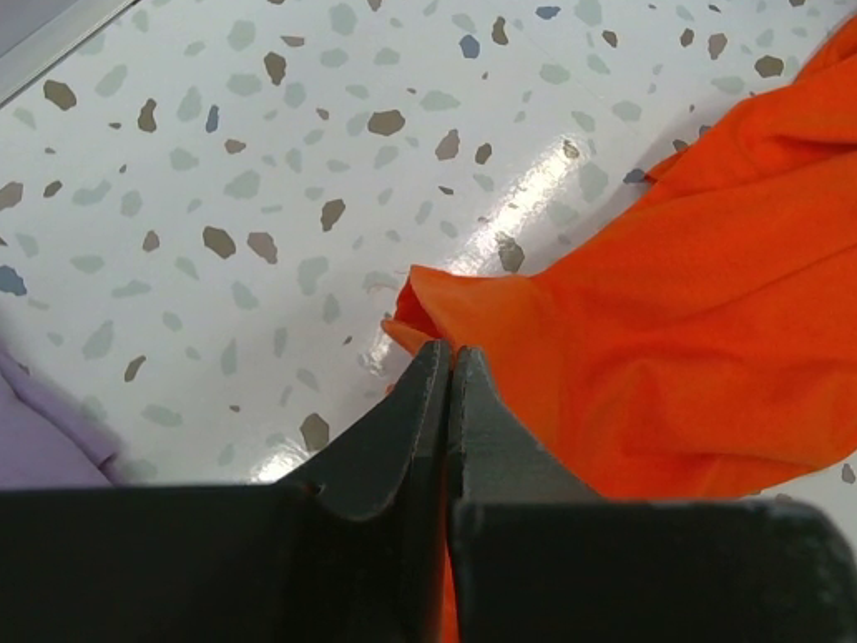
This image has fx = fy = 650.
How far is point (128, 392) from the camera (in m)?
0.32
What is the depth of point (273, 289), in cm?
34.1
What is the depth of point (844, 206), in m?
0.37
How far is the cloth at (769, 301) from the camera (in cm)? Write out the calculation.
Real span ≈ 18.6 cm
Opposite edges: (683, 151), (854, 450)
Span in the image = √((854 - 683)² + (450 - 151)²) = 344 px
Distance from the camera = focal length · real span / span in the image = 650 · 18.6 / 344 = 35.1 cm
